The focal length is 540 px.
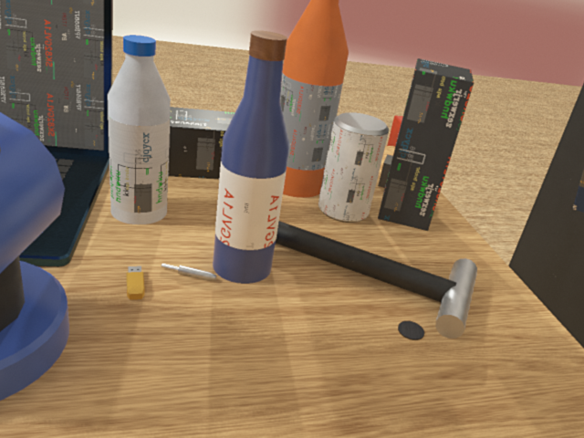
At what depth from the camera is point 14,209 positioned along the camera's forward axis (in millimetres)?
351

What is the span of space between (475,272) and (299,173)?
0.820ft

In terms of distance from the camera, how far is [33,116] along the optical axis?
26.35 inches

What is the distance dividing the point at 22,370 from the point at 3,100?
16.02 inches

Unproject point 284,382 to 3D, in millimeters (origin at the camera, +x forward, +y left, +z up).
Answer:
(425, 6, -129)

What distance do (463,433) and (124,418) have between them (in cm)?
24.9

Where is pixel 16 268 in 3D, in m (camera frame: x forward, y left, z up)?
(0.391, 0.195, -0.035)

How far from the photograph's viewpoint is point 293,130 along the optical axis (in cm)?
66.1

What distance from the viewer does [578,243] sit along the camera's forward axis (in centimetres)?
95.2

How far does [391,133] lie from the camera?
6.901 feet

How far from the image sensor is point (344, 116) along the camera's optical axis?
2.080ft

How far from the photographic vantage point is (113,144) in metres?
0.555

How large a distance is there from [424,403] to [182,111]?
483mm

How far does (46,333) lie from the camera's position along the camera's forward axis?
39.2 centimetres

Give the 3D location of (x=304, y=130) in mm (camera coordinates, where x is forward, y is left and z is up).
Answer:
(657, -15, 109)

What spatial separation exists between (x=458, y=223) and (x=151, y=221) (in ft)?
1.282

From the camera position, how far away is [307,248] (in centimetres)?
57.3
